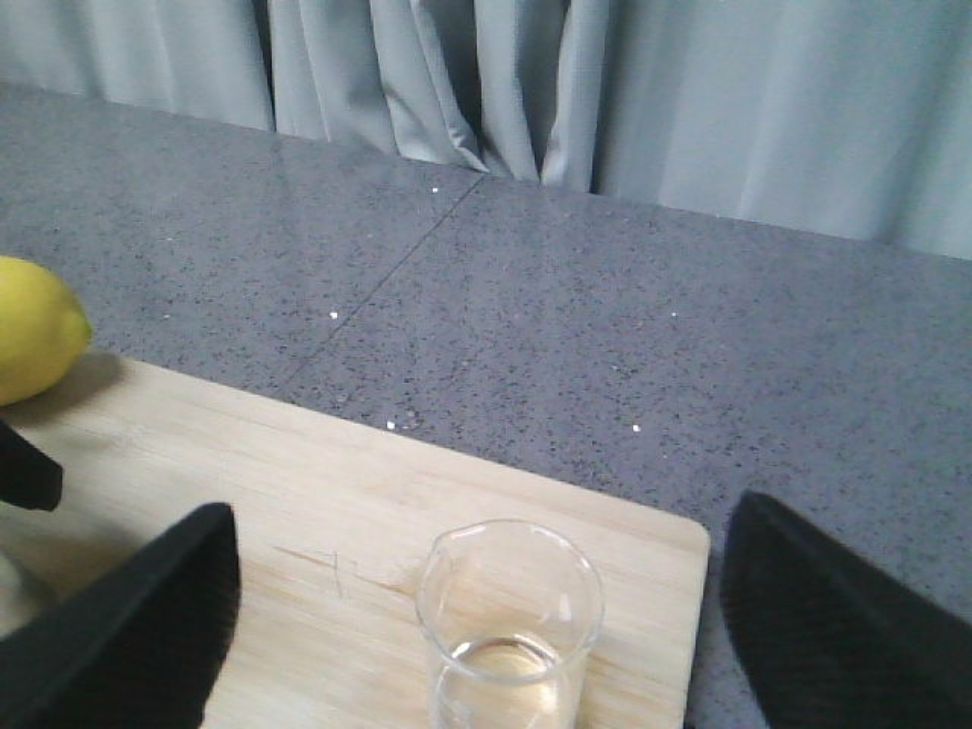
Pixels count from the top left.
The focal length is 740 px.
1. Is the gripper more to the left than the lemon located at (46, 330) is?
No
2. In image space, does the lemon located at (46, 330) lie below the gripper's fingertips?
No.
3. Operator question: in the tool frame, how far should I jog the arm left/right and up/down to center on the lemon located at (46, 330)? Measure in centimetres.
18.3 cm to the left, 3.2 cm down.
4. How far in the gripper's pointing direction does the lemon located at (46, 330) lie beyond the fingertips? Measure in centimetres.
About 20.0 cm.
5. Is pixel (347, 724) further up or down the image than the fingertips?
Down.
